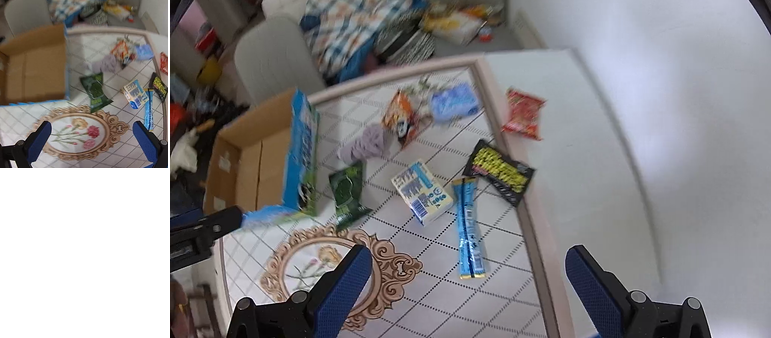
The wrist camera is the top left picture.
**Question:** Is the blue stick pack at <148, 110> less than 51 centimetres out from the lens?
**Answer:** yes

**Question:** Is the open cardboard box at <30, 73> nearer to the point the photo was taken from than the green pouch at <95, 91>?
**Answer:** no

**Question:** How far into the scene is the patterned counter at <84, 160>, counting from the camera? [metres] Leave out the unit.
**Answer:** 0.276

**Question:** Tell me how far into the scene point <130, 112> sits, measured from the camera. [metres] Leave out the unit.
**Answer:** 0.312

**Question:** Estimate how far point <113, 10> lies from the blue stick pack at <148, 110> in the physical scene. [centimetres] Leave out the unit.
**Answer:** 88.8

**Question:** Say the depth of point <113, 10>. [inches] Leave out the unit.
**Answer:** 27.6

